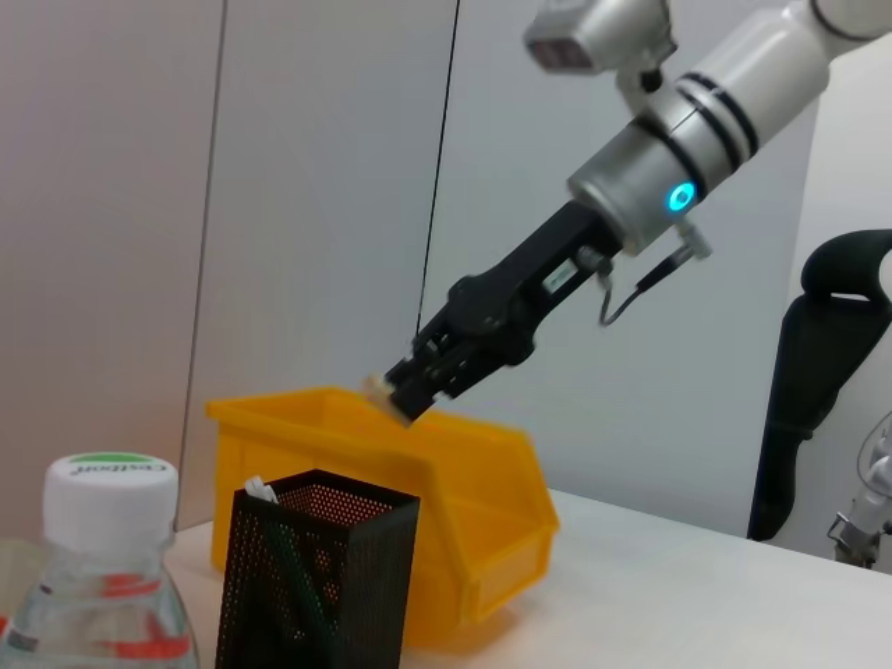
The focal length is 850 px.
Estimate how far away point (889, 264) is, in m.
2.326
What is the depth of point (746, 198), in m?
0.893
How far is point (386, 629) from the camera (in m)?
0.451
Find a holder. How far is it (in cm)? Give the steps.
Location: (321, 572)
Edge pixels: (226, 565), (408, 584)
Size in pixels = √((408 - 226)² + (584 - 565)²) = 183 px
Physical size ≈ 9.6 cm
Distance from the camera = focal length × physical size / size in pixels = 850 × 9.6 / 183 = 44.6 cm
